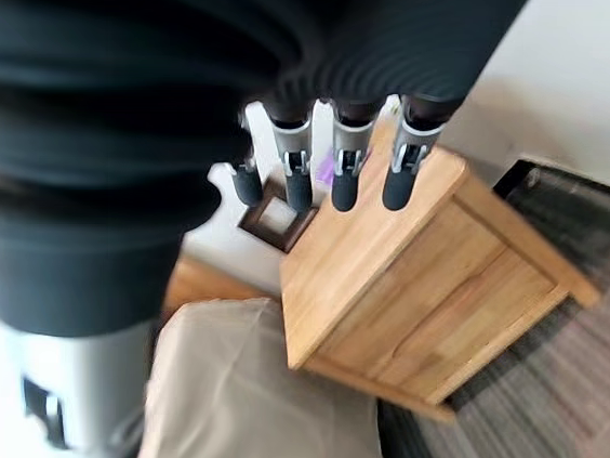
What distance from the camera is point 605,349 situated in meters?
0.56

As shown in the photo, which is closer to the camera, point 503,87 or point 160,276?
point 160,276

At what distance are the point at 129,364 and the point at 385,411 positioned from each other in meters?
0.91

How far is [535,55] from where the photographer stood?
47.0cm

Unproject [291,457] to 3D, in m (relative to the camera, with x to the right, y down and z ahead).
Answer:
(-0.021, 0.365, 0.519)

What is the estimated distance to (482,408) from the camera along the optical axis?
26.13 inches

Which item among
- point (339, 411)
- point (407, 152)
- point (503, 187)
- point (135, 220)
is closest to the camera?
point (135, 220)

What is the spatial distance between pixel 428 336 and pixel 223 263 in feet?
1.64

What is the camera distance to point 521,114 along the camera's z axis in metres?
0.64

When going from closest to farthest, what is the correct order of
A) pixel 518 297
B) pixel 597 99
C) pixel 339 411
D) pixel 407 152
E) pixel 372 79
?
pixel 372 79 < pixel 407 152 < pixel 597 99 < pixel 518 297 < pixel 339 411

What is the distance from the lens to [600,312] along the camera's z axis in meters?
0.59

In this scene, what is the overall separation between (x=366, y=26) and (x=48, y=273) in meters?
0.08

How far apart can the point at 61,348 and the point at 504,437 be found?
0.77 meters

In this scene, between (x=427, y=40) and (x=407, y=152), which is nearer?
(x=427, y=40)

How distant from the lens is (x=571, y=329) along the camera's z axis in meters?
0.62

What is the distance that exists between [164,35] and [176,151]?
18 millimetres

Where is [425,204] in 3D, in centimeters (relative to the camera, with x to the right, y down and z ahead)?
(16.8, -3.4, 48.3)

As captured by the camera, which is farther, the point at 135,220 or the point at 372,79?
the point at 372,79

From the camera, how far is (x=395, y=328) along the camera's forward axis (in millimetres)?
561

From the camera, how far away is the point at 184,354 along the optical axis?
0.60 metres

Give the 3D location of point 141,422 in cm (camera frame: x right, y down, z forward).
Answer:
(-4.5, 5.4, 9.0)

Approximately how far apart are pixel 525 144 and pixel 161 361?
2.840 ft

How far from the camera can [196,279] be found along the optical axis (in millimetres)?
797
